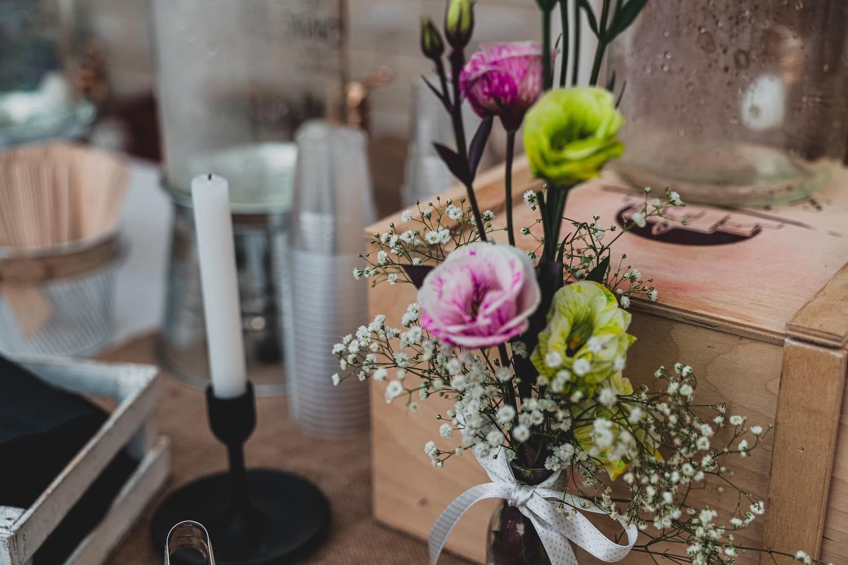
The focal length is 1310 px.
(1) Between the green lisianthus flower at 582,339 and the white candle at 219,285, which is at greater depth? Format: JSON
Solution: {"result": "white candle"}
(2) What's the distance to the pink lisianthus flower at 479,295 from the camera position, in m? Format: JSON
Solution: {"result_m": 0.789}
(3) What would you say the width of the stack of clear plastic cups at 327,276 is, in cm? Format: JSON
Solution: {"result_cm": 6.9}
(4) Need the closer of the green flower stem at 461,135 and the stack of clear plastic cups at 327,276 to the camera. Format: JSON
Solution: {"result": "green flower stem"}
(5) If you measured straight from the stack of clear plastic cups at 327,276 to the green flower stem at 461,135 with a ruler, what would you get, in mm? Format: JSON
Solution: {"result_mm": 407}
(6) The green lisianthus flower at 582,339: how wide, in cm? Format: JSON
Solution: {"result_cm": 5.2}
